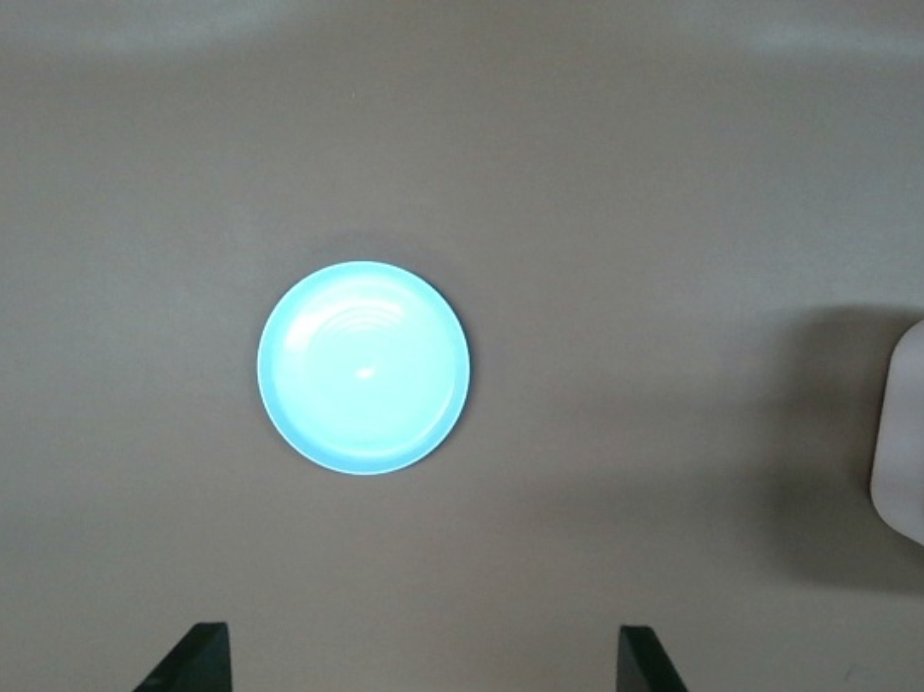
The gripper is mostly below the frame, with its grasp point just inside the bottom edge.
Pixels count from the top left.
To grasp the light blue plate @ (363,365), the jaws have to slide left.
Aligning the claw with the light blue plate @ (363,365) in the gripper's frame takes 8.0 centimeters left and 6.8 centimeters up.
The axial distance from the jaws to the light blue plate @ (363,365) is 42.7 centimeters.
